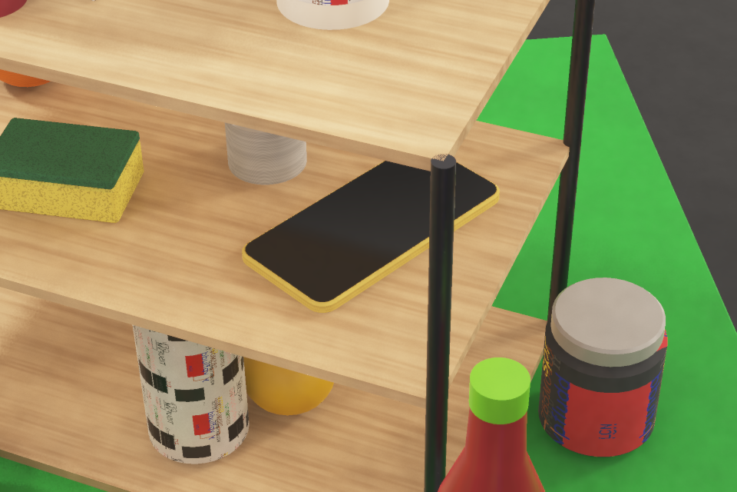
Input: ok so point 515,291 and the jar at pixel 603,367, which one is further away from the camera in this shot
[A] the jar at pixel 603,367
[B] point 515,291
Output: B
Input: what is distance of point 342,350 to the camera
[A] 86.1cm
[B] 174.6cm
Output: A
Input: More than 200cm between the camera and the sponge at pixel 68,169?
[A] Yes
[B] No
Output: B
